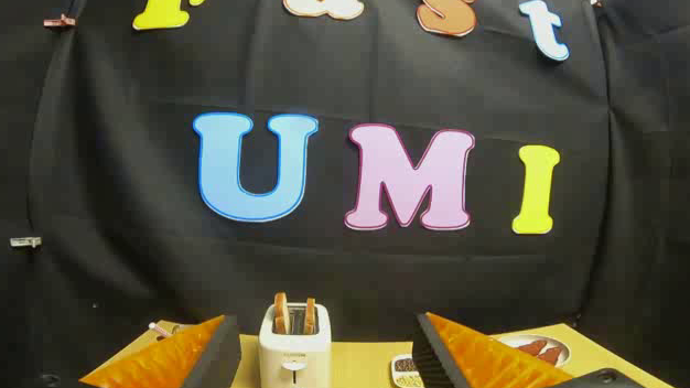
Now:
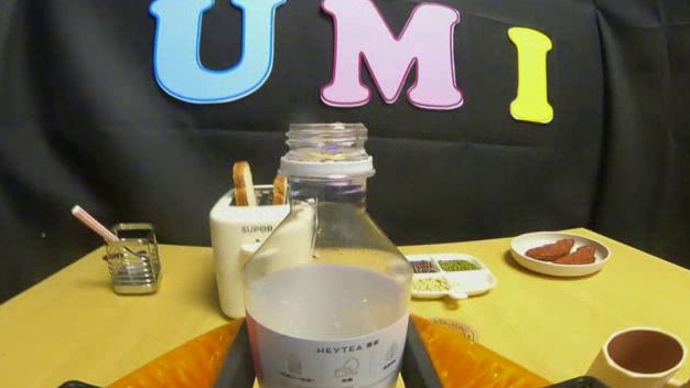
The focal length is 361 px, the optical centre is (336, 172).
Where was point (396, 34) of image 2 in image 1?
[414, 164]
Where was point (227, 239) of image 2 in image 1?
[271, 357]
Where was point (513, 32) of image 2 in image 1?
[523, 151]
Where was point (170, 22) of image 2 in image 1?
[213, 142]
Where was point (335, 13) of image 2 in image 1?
[361, 144]
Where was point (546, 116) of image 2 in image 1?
[545, 227]
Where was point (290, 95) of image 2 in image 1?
[318, 218]
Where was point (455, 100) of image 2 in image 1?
[463, 222]
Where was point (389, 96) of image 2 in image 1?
[404, 220]
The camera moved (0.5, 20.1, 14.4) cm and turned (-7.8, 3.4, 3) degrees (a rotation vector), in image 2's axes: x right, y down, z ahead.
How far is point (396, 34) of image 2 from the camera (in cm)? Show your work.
Same point in image 1: (414, 164)
Lens distortion: too large to triangulate
Depth ≈ 77.5 cm
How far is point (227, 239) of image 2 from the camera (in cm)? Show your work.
Same point in image 1: (271, 357)
Lens distortion: too large to triangulate
Depth ≈ 40.2 cm
